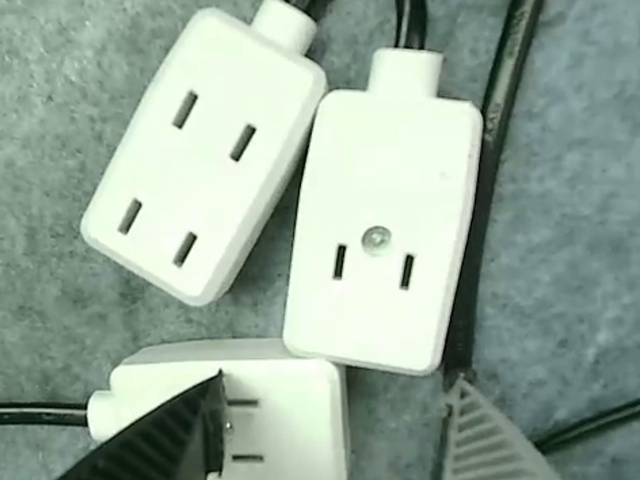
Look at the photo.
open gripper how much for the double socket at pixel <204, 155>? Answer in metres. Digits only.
0.029
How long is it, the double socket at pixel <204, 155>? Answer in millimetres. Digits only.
53
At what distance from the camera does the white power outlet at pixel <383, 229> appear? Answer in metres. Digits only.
0.105
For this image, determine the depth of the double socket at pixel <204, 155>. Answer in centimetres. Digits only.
10.5
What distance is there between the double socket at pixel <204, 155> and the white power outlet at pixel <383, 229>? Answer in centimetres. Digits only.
3.3
